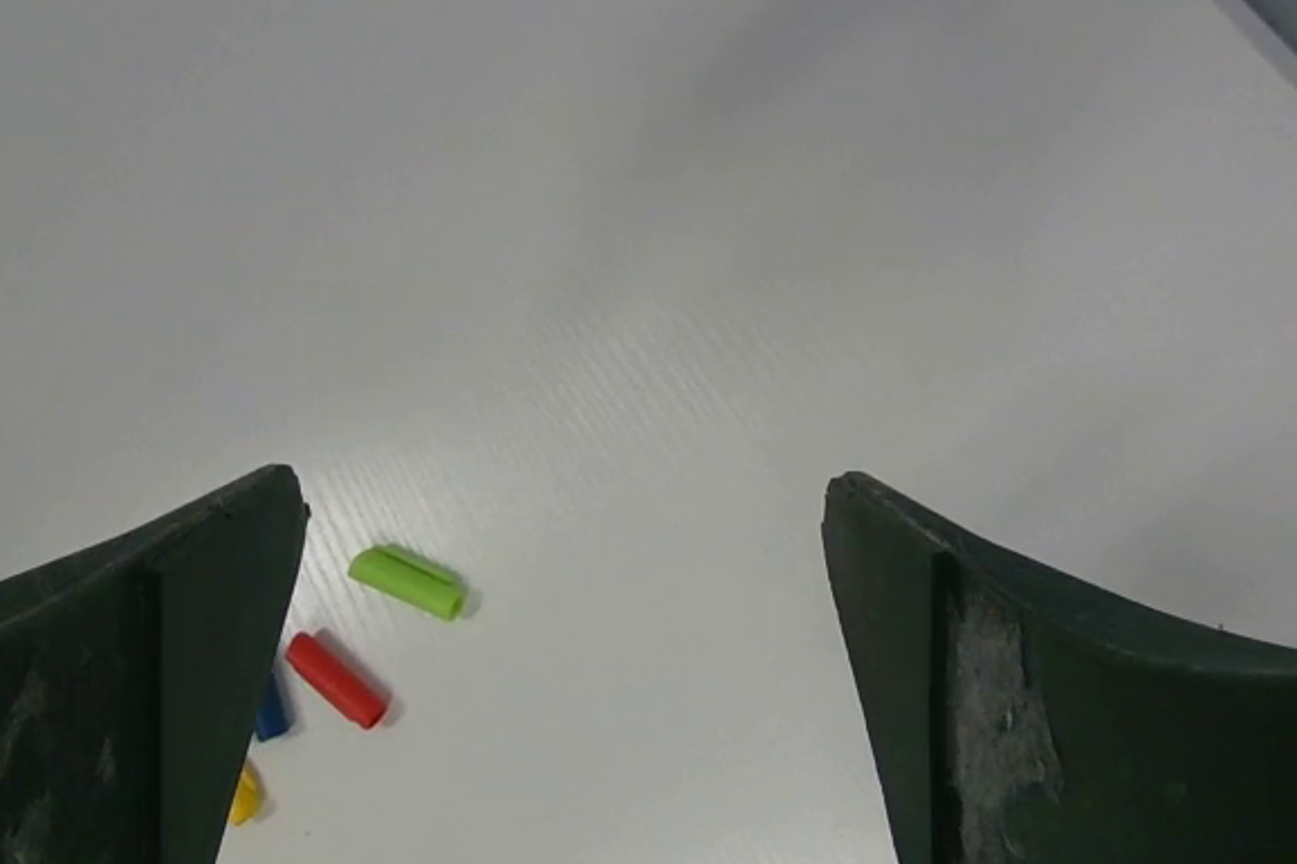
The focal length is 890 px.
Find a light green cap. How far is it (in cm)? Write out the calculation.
Location: (407, 580)
Edge pixels: (360, 554), (466, 603)
Size in the image = √((466 - 360)² + (603 - 554)²) = 117 px
Actual size ≈ 4.3 cm
Depth = focal length × actual size / size in the image = 890 × 4.3 / 117 = 32.7 cm
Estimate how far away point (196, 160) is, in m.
0.36
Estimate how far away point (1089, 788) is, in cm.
7.0
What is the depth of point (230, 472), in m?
0.34
